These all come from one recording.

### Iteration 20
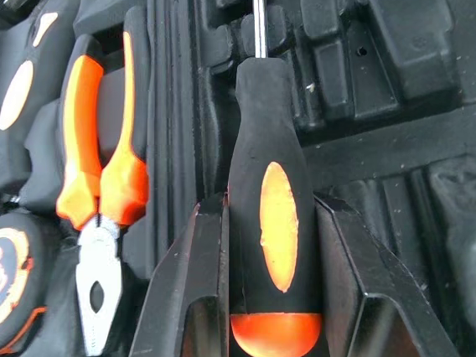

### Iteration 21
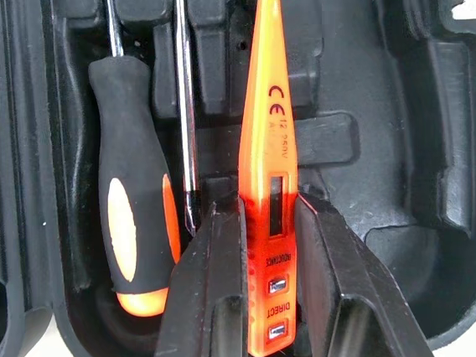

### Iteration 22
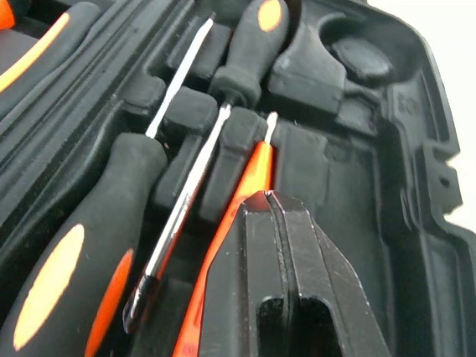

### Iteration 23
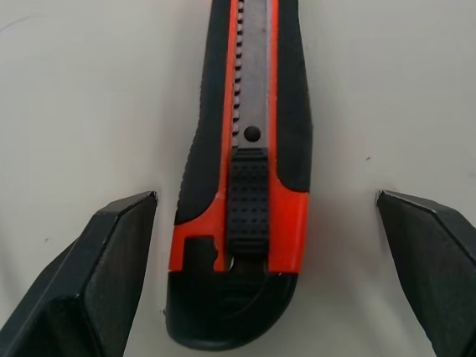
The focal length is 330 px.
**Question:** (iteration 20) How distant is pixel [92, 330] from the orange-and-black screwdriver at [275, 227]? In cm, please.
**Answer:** 8.4 cm

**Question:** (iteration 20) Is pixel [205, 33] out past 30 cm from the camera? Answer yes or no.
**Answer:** No

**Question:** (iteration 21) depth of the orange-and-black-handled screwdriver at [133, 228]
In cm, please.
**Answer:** 10.1 cm

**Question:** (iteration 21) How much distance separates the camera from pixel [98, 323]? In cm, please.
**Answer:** 10.6 cm

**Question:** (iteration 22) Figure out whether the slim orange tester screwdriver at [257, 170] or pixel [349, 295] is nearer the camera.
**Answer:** Pixel [349, 295]

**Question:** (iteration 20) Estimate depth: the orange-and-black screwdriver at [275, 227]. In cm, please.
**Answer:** 7.7 cm

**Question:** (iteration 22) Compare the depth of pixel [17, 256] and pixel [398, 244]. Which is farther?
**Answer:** Pixel [398, 244]

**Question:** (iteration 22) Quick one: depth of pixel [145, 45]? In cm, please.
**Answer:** 14.1 cm

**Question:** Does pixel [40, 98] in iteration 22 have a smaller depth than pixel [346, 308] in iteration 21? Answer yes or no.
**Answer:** No

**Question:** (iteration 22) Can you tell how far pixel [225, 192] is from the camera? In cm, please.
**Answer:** 11.5 cm

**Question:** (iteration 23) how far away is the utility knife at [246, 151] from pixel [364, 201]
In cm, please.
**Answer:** 4.2 cm

